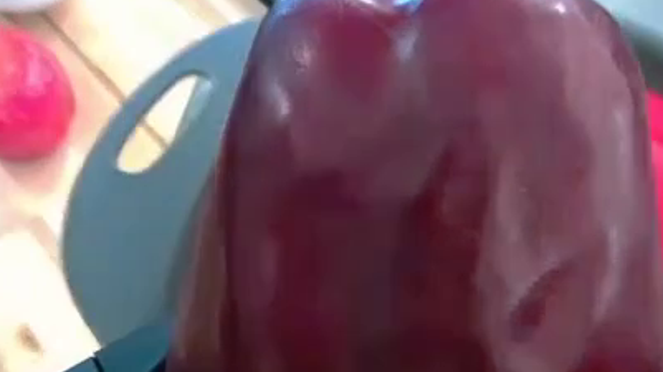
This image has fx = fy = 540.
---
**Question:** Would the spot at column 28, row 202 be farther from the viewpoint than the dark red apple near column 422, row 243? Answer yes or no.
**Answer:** yes

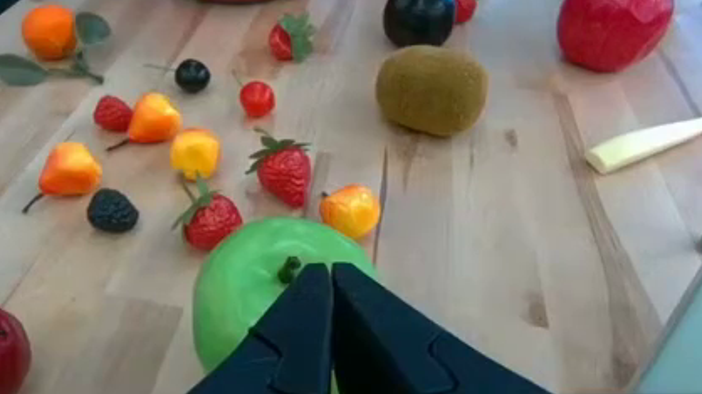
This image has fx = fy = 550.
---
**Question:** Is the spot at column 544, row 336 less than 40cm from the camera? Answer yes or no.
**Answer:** yes

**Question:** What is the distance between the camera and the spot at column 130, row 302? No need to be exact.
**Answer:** Looks like 26cm.

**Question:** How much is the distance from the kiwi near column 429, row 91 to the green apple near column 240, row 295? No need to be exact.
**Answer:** Straight line: 21cm.

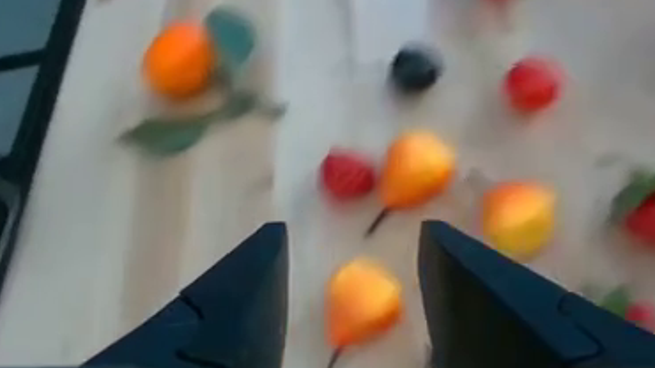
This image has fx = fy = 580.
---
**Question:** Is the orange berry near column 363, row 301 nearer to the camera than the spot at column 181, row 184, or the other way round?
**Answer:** The orange berry near column 363, row 301, by the look of it.

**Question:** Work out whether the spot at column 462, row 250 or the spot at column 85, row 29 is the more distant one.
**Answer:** That's the spot at column 85, row 29.

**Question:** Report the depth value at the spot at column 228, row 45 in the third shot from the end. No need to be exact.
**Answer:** It's about 15cm away.

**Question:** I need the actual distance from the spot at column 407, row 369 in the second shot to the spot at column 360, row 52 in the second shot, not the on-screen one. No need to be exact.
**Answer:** Around 42cm, point to point.

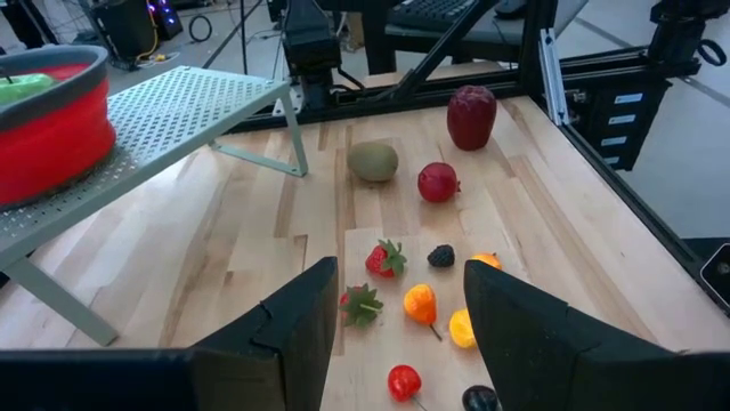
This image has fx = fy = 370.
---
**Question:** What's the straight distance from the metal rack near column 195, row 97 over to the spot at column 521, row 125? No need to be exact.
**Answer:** Best guess: 46cm.

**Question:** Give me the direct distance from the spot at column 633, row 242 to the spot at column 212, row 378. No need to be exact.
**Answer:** Just about 43cm.

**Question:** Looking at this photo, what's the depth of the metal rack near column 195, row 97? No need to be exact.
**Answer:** The metal rack near column 195, row 97 sits about 44cm away.

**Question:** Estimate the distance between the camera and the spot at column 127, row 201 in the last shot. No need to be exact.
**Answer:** It's 53cm away.

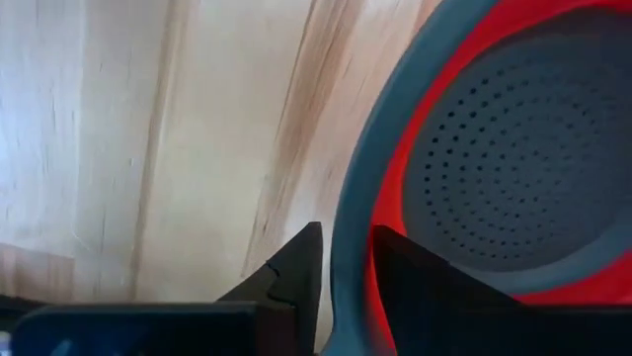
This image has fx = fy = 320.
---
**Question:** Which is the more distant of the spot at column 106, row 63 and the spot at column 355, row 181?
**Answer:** That would be the spot at column 106, row 63.

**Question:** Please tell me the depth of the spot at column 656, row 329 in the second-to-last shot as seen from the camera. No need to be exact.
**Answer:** The spot at column 656, row 329 in the second-to-last shot sits about 30cm away.

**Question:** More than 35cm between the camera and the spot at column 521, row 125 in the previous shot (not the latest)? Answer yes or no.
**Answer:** yes

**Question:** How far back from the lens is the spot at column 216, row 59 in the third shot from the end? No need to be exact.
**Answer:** The depth is 31cm.

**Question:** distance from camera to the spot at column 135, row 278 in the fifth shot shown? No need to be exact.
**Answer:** Depth: 17cm.

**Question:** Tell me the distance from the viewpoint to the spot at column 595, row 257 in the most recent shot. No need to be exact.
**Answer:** Looks like 16cm.

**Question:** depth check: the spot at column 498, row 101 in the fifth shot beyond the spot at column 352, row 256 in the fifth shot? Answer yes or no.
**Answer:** yes

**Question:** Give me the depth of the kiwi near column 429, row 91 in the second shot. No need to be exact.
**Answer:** Somewhere near 36cm.

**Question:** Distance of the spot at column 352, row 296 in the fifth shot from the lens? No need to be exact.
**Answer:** Depth: 9cm.

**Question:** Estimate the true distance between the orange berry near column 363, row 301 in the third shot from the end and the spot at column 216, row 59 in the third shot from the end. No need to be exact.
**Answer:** Looks like 16cm.

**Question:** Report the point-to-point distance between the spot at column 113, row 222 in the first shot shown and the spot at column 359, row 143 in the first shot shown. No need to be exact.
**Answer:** Approximately 8cm.

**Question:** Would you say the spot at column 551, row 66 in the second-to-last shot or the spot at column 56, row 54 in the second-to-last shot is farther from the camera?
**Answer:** The spot at column 551, row 66 in the second-to-last shot is further away.

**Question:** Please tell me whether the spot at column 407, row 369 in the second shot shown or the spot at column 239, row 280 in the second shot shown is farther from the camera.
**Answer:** Probably the spot at column 239, row 280 in the second shot shown.

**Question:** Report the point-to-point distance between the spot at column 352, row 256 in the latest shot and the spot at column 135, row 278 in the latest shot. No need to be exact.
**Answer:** Best guess: 14cm.

